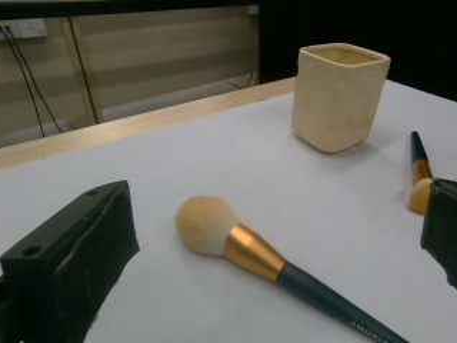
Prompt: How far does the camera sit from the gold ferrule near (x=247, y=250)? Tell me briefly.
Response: Relative to the camera, the gold ferrule near (x=247, y=250) sits at a depth of 22.3 cm.

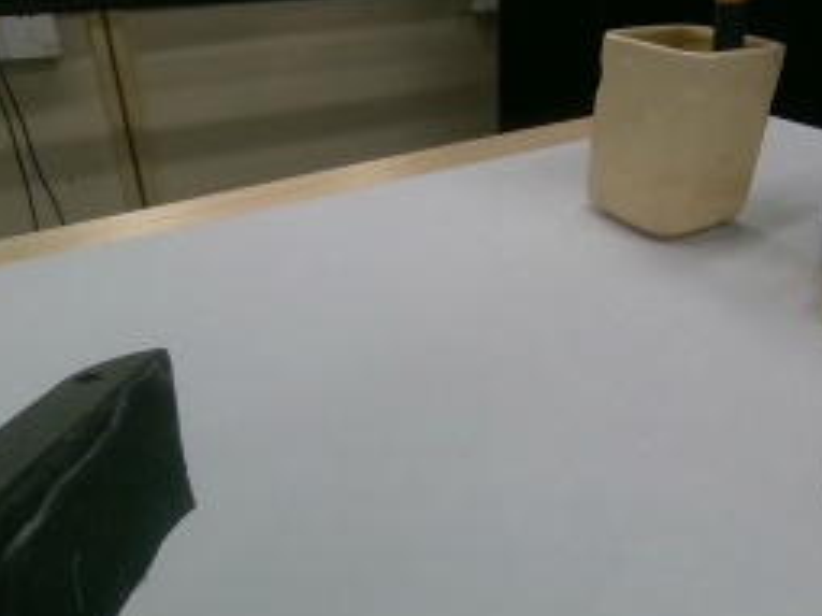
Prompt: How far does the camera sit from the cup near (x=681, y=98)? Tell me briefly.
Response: Relative to the camera, the cup near (x=681, y=98) sits at a depth of 37.3 cm.

